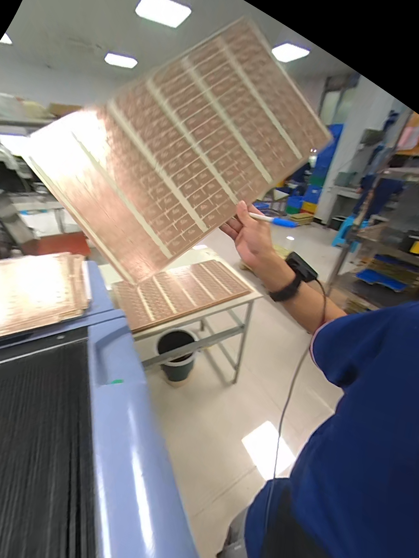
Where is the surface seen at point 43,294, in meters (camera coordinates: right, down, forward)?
(-0.393, 0.036, 0.494)

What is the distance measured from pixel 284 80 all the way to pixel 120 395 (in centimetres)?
67.1

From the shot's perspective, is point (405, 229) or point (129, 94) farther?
point (405, 229)

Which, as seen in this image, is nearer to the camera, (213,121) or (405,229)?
(213,121)

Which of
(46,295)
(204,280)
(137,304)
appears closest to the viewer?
(46,295)

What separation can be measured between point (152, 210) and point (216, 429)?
121.7cm

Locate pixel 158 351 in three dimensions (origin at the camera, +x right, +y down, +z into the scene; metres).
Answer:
(-0.300, 0.427, 1.224)

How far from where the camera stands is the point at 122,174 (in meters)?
0.384

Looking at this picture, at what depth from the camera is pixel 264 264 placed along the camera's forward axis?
39.3 cm

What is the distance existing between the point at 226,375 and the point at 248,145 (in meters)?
1.314

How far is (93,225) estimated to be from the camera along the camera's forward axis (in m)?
0.366

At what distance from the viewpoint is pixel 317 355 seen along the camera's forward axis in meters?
0.377

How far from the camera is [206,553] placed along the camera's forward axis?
0.709 meters

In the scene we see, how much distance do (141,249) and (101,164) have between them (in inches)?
6.63

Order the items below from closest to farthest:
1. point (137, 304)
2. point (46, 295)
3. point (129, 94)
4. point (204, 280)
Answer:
point (129, 94) < point (46, 295) < point (137, 304) < point (204, 280)

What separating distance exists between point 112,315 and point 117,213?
228mm

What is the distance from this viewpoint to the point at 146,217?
38.1 cm

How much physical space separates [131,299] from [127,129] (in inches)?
22.92

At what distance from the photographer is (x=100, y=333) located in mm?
429

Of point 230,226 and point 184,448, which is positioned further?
point 184,448

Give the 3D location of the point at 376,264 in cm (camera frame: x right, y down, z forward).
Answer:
(114.6, -10.0, 142.9)

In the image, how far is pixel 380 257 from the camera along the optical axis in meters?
1.428

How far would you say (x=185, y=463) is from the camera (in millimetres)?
950
